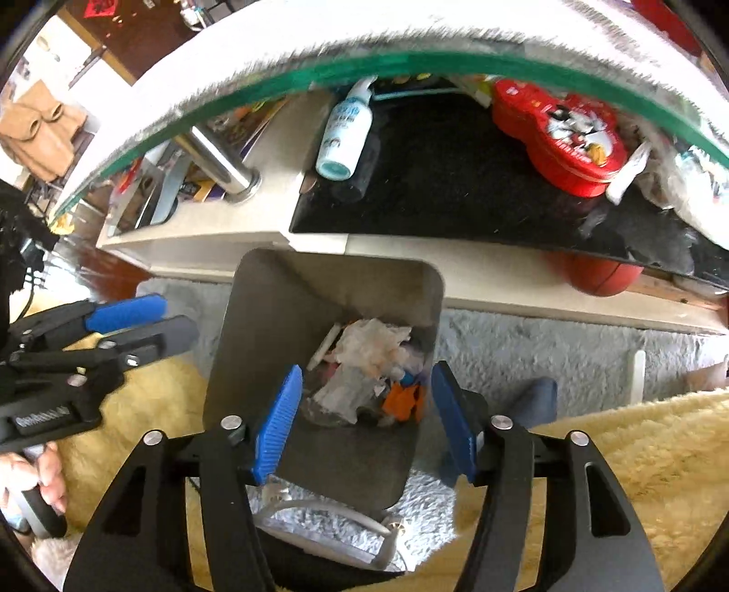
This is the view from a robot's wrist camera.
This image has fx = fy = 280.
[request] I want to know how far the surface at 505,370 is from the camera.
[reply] The surface at 505,370 has a depth from the camera of 14 inches.
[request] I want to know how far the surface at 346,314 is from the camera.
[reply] The surface at 346,314 has a depth from the camera of 16 inches.
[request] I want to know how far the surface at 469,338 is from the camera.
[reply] The surface at 469,338 has a depth from the camera of 15 inches.
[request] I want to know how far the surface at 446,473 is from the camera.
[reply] The surface at 446,473 has a depth from the camera of 14 inches.
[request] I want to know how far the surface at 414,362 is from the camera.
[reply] The surface at 414,362 has a depth from the camera of 15 inches.
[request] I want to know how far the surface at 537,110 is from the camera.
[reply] The surface at 537,110 has a depth from the camera of 7 inches.
